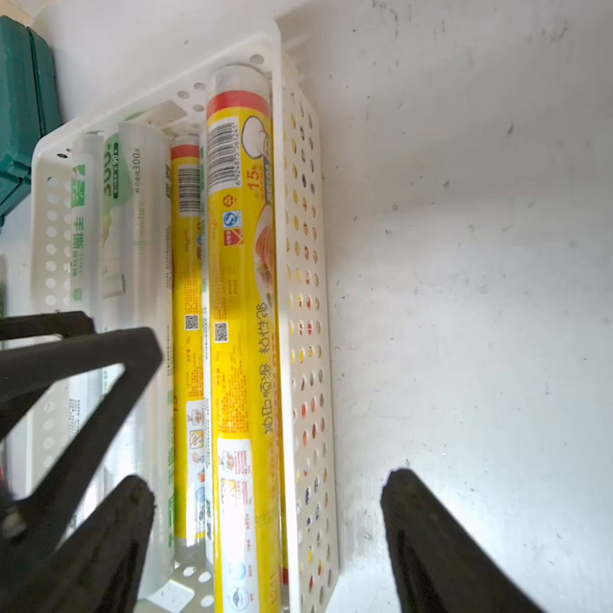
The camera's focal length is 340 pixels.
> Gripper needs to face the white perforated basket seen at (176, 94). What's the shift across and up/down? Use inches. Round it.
2 left, then 4 up
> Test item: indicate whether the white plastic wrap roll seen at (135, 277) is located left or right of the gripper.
left
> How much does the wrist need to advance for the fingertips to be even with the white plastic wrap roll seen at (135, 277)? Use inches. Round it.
6
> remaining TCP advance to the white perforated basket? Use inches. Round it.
8
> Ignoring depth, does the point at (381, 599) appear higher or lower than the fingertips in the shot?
lower
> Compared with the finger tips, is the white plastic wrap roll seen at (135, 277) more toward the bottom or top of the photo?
top
